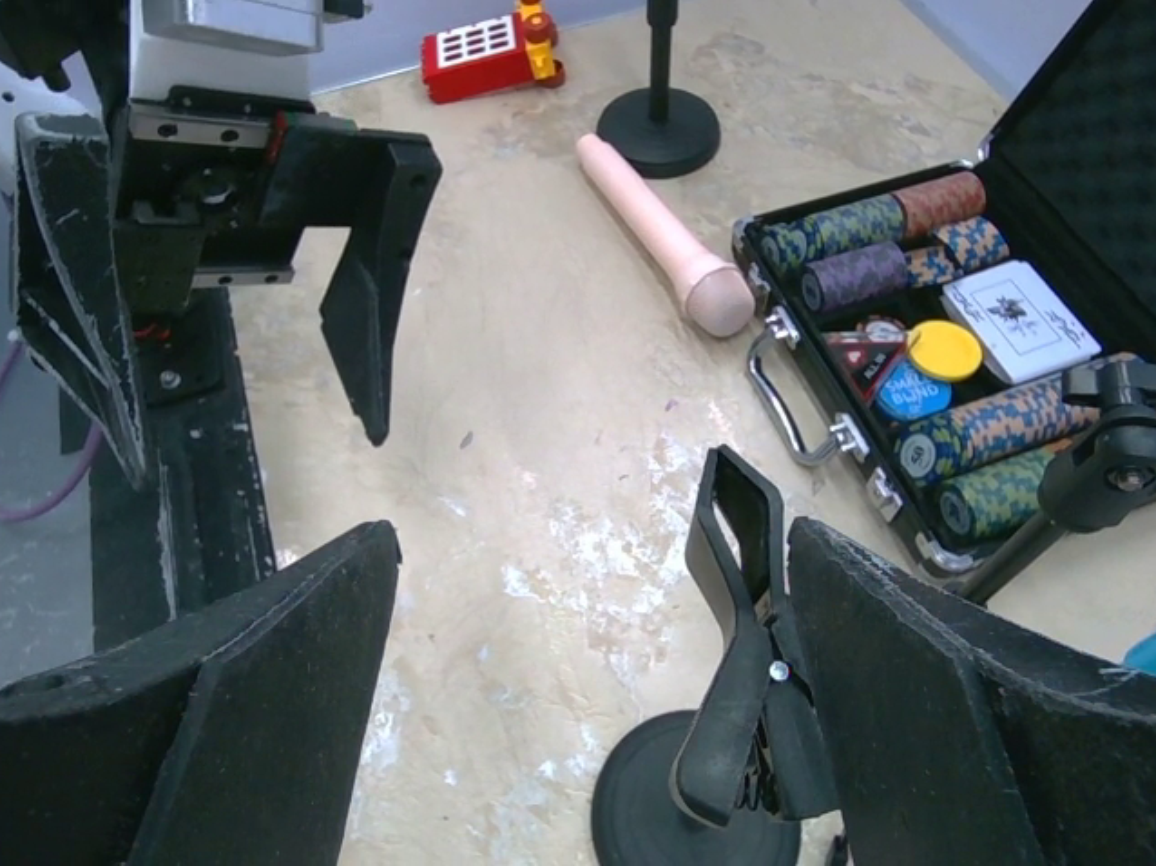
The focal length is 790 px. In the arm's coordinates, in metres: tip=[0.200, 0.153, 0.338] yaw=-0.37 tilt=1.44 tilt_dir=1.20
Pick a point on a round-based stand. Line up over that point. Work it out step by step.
Round-based stand: at (642, 752)
Spot straight below the gripper: (616, 852)
Error right in the picture ≈ 0.015 m
Error up in the picture ≈ 0.048 m
Picture right, in the arm's axes = (cos(yaw), sin(yaw)) = (cos(-0.37), sin(-0.37)) = (0.932, -0.362)
Picture up, in the arm's axes = (-sin(yaw), cos(yaw)) = (0.362, 0.932)
Move = error right × picture right + error up × picture up = 0.015 × (0.932, -0.362) + 0.048 × (0.362, 0.932) = (0.031, 0.039) m
Target = tip + move = (0.200, 0.153) + (0.031, 0.039) = (0.231, 0.192) m
Distance to move = √(0.031² + 0.039²) = 0.050 m
Lined up before the move (within 0.02 m)? 0.050 ≥ 0.02, so no
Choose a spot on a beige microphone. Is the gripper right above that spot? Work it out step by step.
Beige microphone: at (712, 290)
Spot straight below the gripper: (616, 852)
Error right in the picture ≈ 0.075 m
Error up in the picture ≈ 0.342 m
Picture right, in the arm's axes = (cos(yaw), sin(yaw)) = (cos(-0.37), sin(-0.37)) = (0.932, -0.362)
Picture up, in the arm's axes = (-sin(yaw), cos(yaw)) = (0.362, 0.932)
Move = error right × picture right + error up × picture up = 0.075 × (0.932, -0.362) + 0.342 × (0.362, 0.932) = (0.194, 0.292) m
Target = tip + move = (0.200, 0.153) + (0.194, 0.292) = (0.394, 0.445) m
Distance to move = √(0.194² + 0.292²) = 0.351 m
Lined up (within 0.02 m)? 0.351 ≥ 0.02, so no
